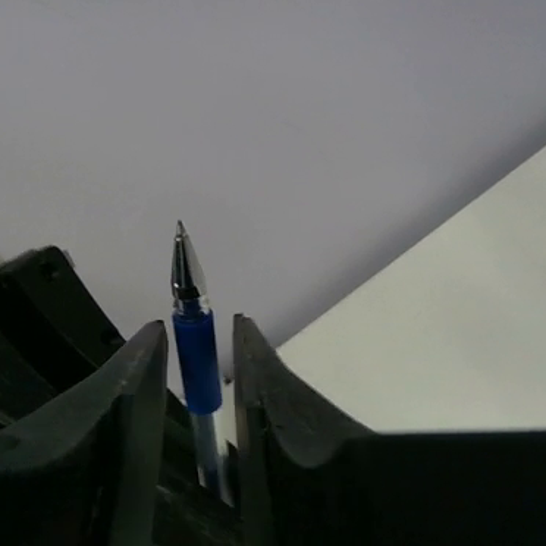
the blue pen at x=193, y=317 depth (from camera) (centimetres): 14
